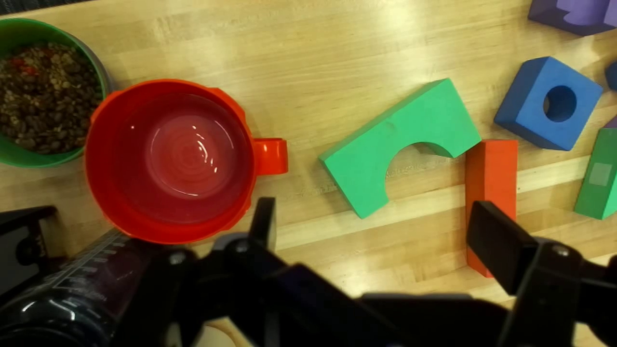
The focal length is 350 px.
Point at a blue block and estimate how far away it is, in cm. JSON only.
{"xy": [547, 80], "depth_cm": 36.4}
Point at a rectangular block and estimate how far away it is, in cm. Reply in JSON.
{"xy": [491, 160], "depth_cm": 36.9}
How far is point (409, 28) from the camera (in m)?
0.376
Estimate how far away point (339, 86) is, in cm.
37.5
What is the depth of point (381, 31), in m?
0.373
